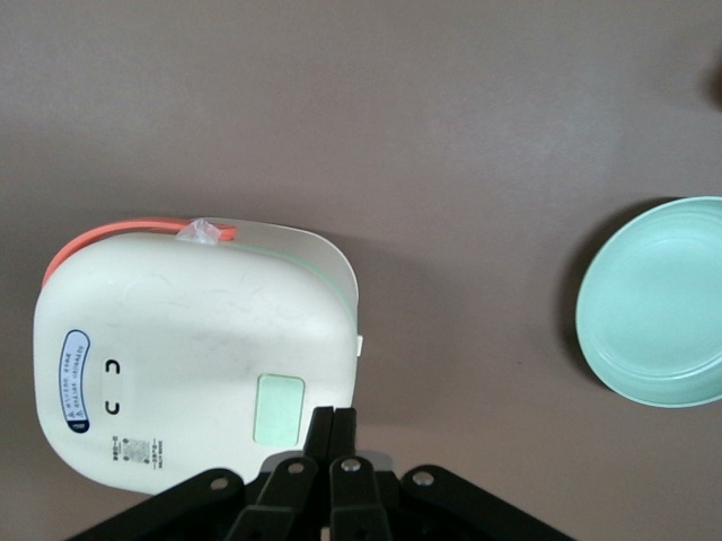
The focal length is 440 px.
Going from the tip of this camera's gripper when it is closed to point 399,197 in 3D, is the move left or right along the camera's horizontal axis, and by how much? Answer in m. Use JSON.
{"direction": "right", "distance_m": 0.040}

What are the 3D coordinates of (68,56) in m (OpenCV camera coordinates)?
(-0.258, -0.186, 0.373)

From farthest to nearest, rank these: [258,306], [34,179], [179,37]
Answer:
1. [34,179]
2. [179,37]
3. [258,306]

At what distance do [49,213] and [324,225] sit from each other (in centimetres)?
25.9

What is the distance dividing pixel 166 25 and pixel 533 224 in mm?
365

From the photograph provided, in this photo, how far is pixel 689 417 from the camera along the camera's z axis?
43.6cm

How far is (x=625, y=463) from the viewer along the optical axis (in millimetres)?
449

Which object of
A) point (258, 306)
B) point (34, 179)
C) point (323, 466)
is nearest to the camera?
point (323, 466)

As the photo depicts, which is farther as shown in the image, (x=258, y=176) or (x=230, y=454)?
(x=258, y=176)

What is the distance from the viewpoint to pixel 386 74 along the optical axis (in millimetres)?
372

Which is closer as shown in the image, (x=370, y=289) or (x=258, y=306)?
(x=258, y=306)

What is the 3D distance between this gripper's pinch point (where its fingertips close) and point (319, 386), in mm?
88

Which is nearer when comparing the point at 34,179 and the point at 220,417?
the point at 220,417

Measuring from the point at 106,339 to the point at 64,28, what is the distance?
30.5 centimetres

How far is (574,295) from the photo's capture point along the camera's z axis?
1.349 feet

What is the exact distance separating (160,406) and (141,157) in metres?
0.250

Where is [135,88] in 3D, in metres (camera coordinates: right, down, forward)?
(-0.202, -0.161, 0.378)

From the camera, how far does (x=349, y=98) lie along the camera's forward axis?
1.236 ft

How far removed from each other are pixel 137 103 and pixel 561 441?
1.712 feet

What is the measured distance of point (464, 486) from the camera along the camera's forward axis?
9.9 cm

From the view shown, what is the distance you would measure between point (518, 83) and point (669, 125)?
139 millimetres

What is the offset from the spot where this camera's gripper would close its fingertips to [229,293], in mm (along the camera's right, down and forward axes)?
(-62, -42, 75)

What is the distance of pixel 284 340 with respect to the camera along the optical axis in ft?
0.765

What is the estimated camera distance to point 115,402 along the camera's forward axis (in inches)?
9.44

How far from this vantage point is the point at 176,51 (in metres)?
0.371

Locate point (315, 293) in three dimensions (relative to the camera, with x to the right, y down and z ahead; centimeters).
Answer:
(-2.8, 1.2, 24.0)

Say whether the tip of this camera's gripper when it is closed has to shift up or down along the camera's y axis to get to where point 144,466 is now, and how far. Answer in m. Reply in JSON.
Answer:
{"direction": "down", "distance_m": 0.060}
